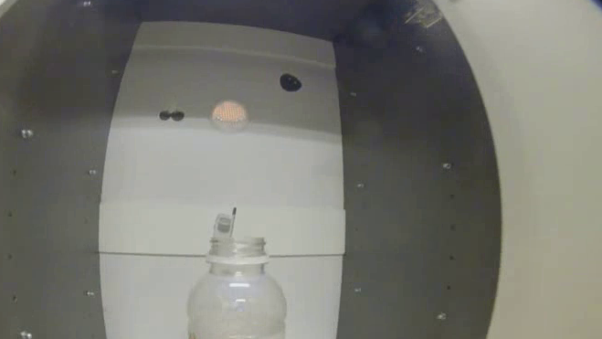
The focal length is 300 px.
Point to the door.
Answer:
(580, 189)

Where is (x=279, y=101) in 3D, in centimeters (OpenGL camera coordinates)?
(-3.2, 13.2, -48.7)

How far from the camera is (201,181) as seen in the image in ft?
1.31

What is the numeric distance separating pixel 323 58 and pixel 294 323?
1.803 feet

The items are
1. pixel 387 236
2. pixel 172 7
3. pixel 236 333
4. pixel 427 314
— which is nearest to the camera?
pixel 236 333

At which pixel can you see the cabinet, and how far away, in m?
[14, 189], 0.130 m

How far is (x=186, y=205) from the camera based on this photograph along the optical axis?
0.38 m

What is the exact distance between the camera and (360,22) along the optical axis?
439mm

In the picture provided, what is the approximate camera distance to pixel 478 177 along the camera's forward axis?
22.8cm

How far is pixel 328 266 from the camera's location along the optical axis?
0.44m

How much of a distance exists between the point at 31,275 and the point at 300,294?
0.37 m

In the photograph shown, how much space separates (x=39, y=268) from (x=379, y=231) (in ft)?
1.25

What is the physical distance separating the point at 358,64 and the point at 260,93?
0.17 meters

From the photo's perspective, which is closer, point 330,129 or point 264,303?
point 264,303

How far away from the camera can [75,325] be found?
19.7 cm

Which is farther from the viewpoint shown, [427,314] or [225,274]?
[427,314]

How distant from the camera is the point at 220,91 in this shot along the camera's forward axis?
1.479ft

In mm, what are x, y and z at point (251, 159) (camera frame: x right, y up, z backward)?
(-74, 18, -438)

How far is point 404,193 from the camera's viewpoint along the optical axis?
13.02 inches
